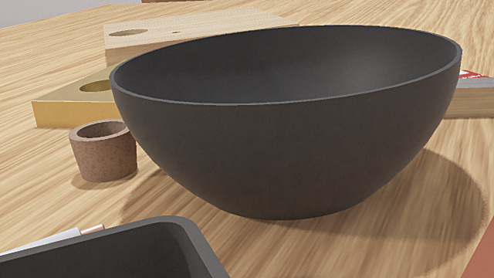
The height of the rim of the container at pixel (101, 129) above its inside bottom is 2.2 cm.
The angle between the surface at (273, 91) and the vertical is 31°.
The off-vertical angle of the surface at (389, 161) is 28°.
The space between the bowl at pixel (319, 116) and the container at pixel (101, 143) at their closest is 1.6 cm.
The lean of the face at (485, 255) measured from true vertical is 90°.
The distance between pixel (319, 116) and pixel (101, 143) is 14.3 cm.
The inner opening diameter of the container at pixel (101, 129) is 2.8 cm.
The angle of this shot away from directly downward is 70°.
